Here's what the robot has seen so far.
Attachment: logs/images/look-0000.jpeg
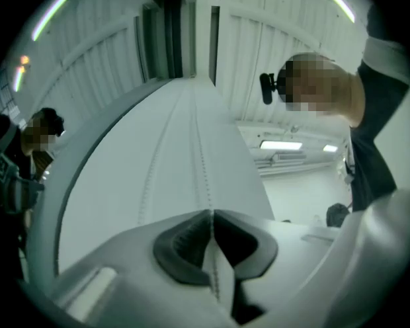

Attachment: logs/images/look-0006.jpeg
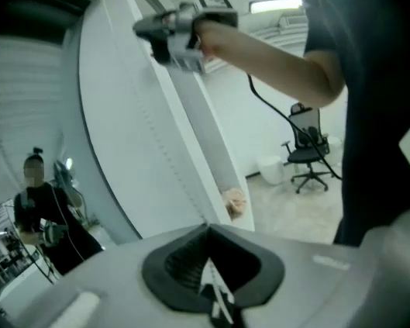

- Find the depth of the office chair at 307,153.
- 52.3 in
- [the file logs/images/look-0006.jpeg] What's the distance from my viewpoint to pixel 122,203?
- 14.4 in
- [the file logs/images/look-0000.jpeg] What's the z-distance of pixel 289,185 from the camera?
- 92.7 in
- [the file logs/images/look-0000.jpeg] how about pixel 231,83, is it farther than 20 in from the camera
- yes
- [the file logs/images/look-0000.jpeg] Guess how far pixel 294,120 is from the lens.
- 52.2 in
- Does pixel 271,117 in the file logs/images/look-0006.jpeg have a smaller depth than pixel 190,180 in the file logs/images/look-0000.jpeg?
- no
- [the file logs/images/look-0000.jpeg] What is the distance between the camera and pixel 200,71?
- 31.5 in
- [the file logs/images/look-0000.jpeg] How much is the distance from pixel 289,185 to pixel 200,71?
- 132.5 in
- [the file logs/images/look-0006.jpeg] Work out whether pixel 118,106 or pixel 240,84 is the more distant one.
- pixel 240,84
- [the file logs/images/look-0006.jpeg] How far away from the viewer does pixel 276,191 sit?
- 66.2 in
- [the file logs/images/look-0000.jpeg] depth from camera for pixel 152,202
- 4.9 in
